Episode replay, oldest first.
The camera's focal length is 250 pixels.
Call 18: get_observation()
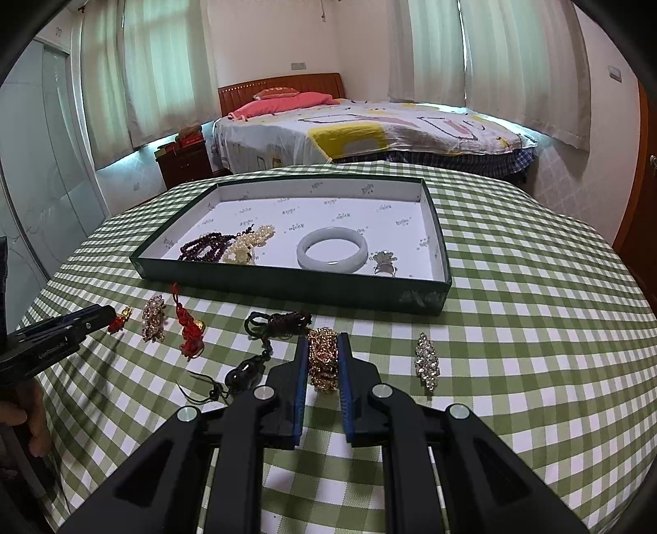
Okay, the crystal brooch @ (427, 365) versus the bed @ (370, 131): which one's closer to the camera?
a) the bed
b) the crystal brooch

b

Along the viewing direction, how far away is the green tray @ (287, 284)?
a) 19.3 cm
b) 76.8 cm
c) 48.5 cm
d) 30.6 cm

a

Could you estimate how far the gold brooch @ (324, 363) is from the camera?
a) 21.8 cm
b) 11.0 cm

b

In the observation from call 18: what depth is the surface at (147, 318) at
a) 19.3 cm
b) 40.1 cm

a

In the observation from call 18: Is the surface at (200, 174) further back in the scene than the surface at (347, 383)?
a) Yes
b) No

a

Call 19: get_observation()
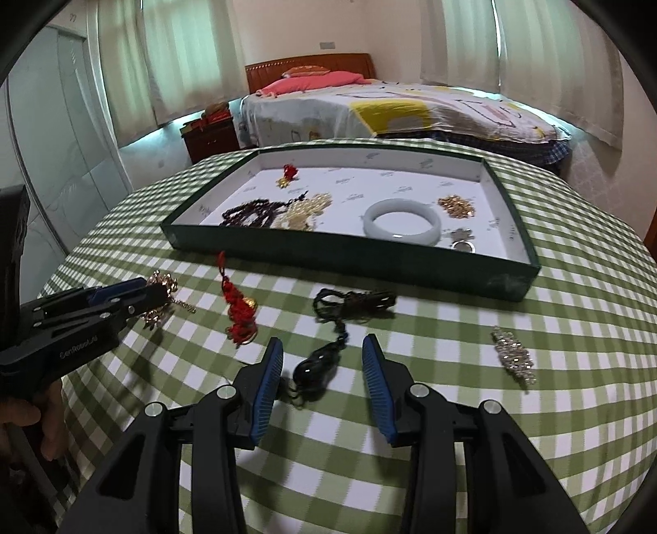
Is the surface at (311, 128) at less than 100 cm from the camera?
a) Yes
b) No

a

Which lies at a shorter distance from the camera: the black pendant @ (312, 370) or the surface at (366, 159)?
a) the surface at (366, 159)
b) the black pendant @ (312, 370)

b

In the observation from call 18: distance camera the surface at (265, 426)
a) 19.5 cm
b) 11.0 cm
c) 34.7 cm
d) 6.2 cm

d

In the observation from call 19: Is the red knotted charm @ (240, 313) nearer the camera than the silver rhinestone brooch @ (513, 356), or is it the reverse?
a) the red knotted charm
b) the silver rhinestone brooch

b

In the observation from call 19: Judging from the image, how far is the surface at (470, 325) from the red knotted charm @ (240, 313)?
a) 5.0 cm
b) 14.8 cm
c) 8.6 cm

b

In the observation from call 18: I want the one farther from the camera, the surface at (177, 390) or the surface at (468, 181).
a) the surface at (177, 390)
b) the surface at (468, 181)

b

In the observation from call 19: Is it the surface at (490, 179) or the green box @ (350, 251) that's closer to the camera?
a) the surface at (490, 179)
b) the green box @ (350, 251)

b

